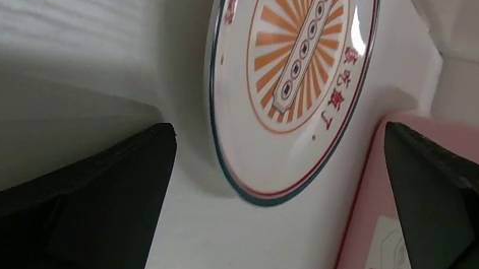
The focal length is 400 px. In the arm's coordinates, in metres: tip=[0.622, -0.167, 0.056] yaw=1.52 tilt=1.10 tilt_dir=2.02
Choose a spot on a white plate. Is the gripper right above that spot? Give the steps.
White plate: pixel (295, 15)
Going straight down, the gripper lands at: (221, 113)
Offset right in the image: about 0.065 m
Offset up in the image: about 0.024 m
Image right, in the arm's axes = (cos(yaw), sin(yaw)) = (cos(1.52), sin(1.52)) = (0.051, 0.999)
Image up, in the arm's axes = (-sin(yaw), cos(yaw)) = (-0.999, 0.051)
Move = offset right * image right + offset up * image up = 0.065 * (0.051, 0.999) + 0.024 * (-0.999, 0.051) = (-0.021, 0.066) m
New position = tip + move = (0.622, -0.167) + (-0.021, 0.066) = (0.601, -0.101) m
Length of the move = sqrt((-0.021)^2 + 0.066^2) = 0.069 m
Lined up (within 0.02 m)? 0.069 >= 0.02, so no
